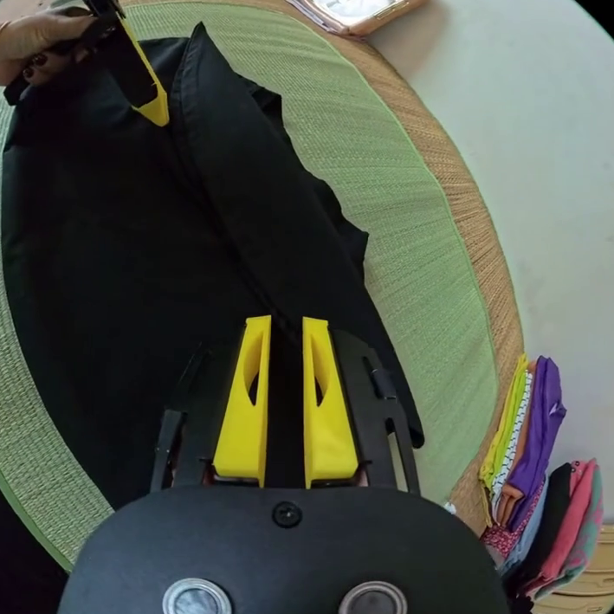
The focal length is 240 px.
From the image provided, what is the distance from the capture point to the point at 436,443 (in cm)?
35.0

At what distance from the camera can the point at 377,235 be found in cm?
33.9

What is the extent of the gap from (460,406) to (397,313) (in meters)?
0.261

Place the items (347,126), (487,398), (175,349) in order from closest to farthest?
(175,349) < (347,126) < (487,398)

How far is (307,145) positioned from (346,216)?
123 mm

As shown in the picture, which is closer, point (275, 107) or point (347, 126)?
point (275, 107)

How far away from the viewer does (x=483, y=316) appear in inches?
19.71

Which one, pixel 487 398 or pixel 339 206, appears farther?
pixel 487 398

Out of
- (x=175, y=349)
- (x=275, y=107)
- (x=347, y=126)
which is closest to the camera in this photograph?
(x=175, y=349)

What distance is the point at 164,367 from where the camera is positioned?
0.548 ft

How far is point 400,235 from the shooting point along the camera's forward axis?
37.0 cm

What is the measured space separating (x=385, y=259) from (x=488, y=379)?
0.439 meters

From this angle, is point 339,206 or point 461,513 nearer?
point 339,206

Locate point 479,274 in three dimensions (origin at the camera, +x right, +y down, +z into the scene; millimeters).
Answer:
(435, -89, 527)

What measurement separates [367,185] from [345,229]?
0.131 metres

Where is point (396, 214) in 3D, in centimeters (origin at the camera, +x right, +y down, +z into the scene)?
(14.9, -15.3, 37.5)

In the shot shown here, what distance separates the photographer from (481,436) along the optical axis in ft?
1.483

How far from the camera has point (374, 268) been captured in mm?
325

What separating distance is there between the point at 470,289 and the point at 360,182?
0.345 meters

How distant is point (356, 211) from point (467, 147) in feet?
2.123

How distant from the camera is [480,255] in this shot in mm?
547

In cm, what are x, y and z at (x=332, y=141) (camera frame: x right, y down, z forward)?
(4.5, -26.3, 33.8)

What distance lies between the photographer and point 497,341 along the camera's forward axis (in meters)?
0.549
